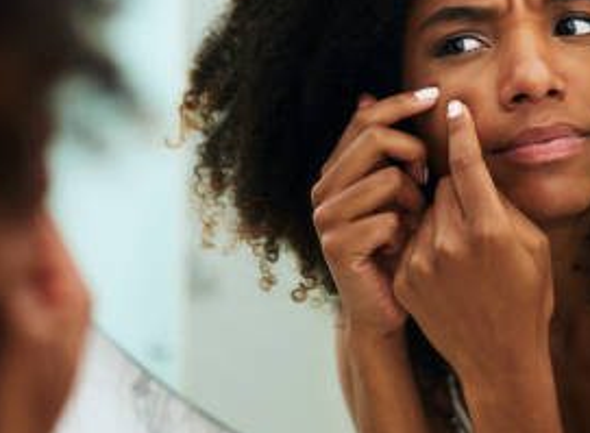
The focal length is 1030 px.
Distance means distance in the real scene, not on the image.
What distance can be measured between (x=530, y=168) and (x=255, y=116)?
0.47 ft

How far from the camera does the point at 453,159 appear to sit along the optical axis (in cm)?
46

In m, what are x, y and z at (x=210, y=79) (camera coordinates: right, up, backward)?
(-0.04, 0.07, -0.52)

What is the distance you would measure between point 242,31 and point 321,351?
16 cm

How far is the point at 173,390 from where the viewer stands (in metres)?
0.58

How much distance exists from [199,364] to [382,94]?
18 cm

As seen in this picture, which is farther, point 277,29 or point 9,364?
point 277,29

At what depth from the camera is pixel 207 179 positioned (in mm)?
537

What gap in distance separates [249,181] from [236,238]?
0.03 metres

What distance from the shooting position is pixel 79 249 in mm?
554

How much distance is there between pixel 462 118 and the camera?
455 millimetres

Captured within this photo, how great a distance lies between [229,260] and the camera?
54 centimetres

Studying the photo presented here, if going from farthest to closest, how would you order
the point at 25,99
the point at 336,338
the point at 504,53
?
the point at 336,338, the point at 504,53, the point at 25,99

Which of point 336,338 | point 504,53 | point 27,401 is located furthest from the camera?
point 336,338

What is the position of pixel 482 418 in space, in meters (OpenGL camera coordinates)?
(0.09, -0.10, -0.49)

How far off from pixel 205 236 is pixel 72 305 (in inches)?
6.5

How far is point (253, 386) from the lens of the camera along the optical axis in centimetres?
54

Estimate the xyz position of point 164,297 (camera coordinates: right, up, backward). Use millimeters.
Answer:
(-69, -42, -563)

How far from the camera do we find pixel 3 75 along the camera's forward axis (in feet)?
0.86

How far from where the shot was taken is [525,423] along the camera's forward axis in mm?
477

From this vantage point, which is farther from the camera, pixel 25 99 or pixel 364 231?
pixel 364 231

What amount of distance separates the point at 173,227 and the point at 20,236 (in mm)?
237

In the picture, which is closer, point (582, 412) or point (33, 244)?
point (33, 244)
